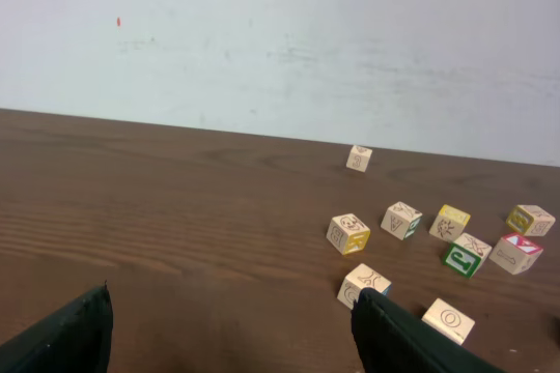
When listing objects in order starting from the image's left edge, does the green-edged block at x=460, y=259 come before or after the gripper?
after
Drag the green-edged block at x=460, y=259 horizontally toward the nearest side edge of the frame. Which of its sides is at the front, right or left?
right
